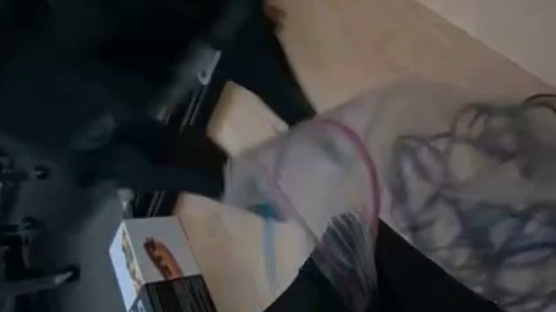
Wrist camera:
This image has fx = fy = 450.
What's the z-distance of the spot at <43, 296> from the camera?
The spot at <43, 296> sits about 3564 millimetres away.

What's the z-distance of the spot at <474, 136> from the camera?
The spot at <474, 136> sits about 268 millimetres away.

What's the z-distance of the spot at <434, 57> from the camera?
The spot at <434, 57> sits about 306 millimetres away.

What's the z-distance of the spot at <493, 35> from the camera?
The spot at <493, 35> sits about 272 millimetres away.

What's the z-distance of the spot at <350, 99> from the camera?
The spot at <350, 99> sits about 365 millimetres away.

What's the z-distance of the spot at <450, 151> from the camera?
The spot at <450, 151> sits about 277 millimetres away.

